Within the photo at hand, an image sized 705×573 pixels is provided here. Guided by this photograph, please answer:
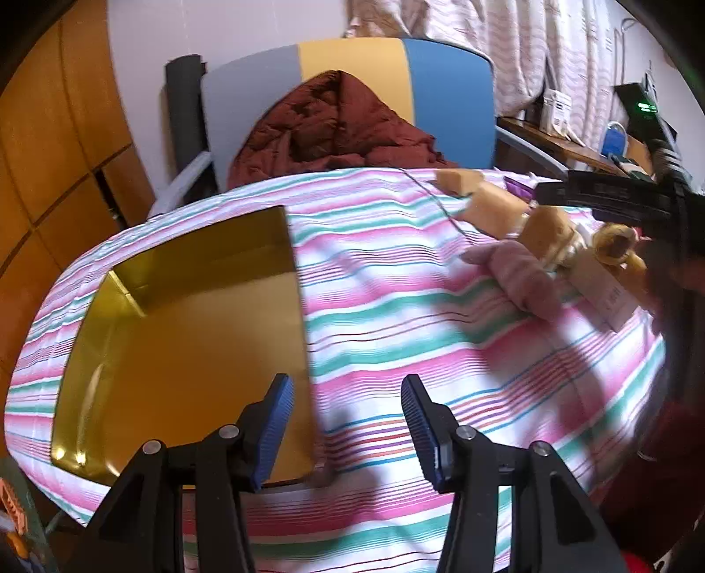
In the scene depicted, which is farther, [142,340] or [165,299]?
[165,299]

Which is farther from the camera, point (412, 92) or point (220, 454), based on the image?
point (412, 92)

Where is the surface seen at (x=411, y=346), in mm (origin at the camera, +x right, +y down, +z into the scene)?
(52, 31, 211)

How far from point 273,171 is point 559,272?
82.2 centimetres

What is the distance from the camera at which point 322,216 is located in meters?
0.35

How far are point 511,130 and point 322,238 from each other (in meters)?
1.24

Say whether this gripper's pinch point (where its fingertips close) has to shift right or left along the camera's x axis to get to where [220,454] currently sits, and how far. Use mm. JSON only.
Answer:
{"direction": "left", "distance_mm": 36}

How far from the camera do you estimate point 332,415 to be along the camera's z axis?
0.582 feet

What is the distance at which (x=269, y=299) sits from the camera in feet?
0.86

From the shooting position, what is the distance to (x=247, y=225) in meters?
0.29

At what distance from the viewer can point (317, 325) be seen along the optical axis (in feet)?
0.77

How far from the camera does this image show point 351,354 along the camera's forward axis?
21.0 cm

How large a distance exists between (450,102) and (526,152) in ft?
1.10

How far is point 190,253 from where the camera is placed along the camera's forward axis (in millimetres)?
296

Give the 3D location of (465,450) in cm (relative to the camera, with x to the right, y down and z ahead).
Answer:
(3.6, 4.3, 6.8)

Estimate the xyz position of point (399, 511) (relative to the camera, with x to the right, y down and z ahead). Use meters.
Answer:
(0.033, 0.125, 0.129)

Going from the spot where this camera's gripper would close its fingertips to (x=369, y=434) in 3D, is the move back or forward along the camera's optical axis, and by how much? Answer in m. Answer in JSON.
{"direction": "forward", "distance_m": 0.033}

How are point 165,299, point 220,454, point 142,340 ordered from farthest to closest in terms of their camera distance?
1. point 165,299
2. point 142,340
3. point 220,454

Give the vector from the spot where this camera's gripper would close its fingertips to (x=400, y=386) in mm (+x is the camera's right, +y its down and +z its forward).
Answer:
(40, 23, 59)

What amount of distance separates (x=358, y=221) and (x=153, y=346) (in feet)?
0.94

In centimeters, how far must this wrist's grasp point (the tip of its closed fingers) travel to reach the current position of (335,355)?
8.2

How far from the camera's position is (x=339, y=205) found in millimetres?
367

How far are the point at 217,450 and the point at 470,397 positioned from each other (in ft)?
0.57

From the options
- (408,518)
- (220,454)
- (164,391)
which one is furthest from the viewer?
(164,391)

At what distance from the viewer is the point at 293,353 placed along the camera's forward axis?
0.22 metres

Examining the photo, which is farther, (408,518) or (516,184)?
(516,184)

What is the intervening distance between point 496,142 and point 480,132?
100 millimetres
